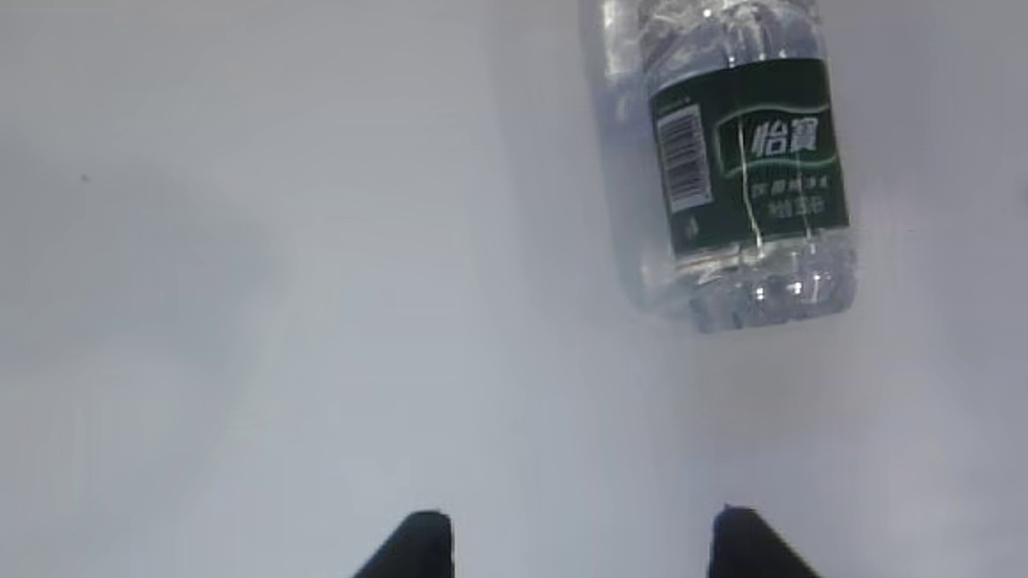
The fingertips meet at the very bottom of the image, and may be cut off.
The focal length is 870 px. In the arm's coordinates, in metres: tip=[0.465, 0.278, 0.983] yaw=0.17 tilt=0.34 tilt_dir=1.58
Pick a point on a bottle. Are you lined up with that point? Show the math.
Bottle: at (733, 50)
Spot straight below the gripper: (544, 409)
Offset right in the image ≈ 0.056 m
Offset up in the image ≈ 0.119 m
Image right, in the arm's axes = (cos(yaw), sin(yaw)) = (cos(0.17), sin(0.17)) = (0.986, 0.169)
Image up, in the arm's axes = (-sin(yaw), cos(yaw)) = (-0.169, 0.986)
Move = offset right × image right + offset up × image up = 0.056 × (0.986, 0.169) + 0.119 × (-0.169, 0.986) = (0.035, 0.127) m
Target = tip + move = (0.465, 0.278) + (0.035, 0.127) = (0.500, 0.405) m
Distance to move = √(0.035² + 0.127²) = 0.132 m
Lined up (within 0.02 m)? 0.132 ≥ 0.02, so no
